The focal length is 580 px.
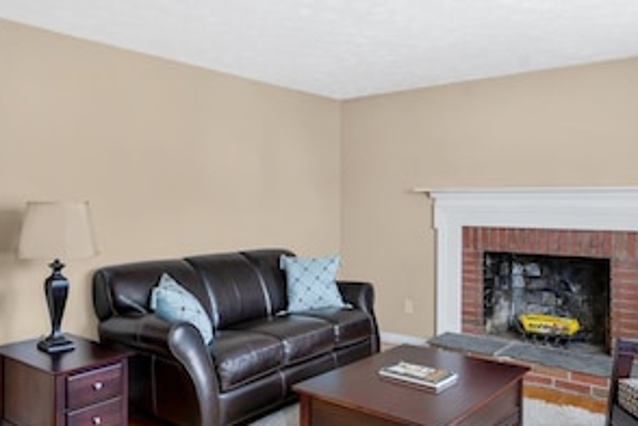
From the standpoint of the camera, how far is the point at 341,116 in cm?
580

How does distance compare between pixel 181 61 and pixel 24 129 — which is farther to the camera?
pixel 181 61

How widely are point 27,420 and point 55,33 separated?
7.02ft

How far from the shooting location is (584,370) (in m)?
4.40

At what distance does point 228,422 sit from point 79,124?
191cm

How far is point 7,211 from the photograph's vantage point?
9.50ft

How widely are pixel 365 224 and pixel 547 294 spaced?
156cm

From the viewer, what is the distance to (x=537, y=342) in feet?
16.7

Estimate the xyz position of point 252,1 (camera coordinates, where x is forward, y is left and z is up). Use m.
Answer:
(2.99, 0.36, 1.08)

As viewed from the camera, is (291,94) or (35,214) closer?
(35,214)

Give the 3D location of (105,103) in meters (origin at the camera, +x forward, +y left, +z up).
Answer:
(3.47, 1.35, 0.69)

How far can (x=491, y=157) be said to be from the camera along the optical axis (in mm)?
5091

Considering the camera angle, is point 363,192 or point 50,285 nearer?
point 50,285

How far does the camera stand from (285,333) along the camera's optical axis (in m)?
3.55

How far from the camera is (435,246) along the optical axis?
17.4 ft

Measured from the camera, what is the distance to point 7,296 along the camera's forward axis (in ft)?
9.48

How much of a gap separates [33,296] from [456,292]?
3.49 m

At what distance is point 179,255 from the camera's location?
13.3 ft

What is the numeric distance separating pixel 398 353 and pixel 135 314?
1.56 meters

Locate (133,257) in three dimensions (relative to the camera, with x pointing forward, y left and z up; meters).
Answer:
(3.67, 1.23, -0.29)

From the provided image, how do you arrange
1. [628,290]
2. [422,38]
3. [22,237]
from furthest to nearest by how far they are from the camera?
[628,290], [422,38], [22,237]

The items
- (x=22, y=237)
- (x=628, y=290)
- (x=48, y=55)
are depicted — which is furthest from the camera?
(x=628, y=290)

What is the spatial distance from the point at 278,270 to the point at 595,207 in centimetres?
232
